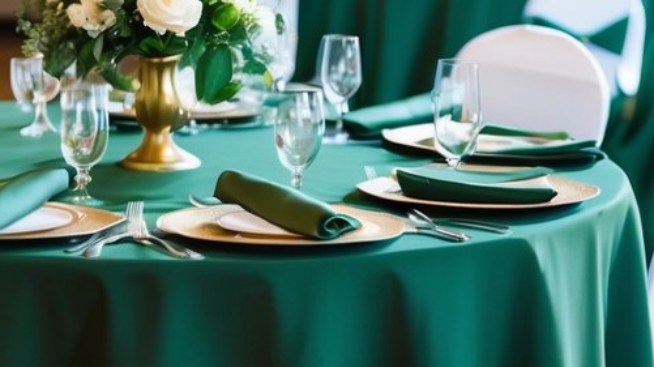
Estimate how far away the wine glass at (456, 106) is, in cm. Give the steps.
Edge pixels: (454, 58), (456, 166)
Real span ≈ 15.8 cm
Span in pixels = √((456 − 454)² + (166 − 58)²) = 108 px
Focal length ≈ 1780 px
Distance = focal length × real span ÷ span in pixels = 1780 × 15.8 ÷ 108 = 260.4 cm
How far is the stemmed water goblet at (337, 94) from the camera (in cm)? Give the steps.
Edge pixels: (340, 34), (340, 140)
Real span ≈ 17.8 cm
Span in pixels = 140 − 34 = 106 px
Distance = focal length × real span ÷ span in pixels = 1780 × 17.8 ÷ 106 = 298.9 cm
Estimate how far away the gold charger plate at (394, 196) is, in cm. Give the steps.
Edge pixels: (356, 187), (596, 196)
Real span ≈ 32.9 cm
Span in pixels = √((596 − 356)² + (196 − 187)²) = 240 px
Distance = focal length × real span ÷ span in pixels = 1780 × 32.9 ÷ 240 = 244.0 cm
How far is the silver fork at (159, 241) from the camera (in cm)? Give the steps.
Edge pixels: (129, 201), (194, 259)
Real span ≈ 10.9 cm
Span in pixels = √((194 − 129)² + (259 − 201)²) = 87 px
Distance = focal length × real span ÷ span in pixels = 1780 × 10.9 ÷ 87 = 223.0 cm
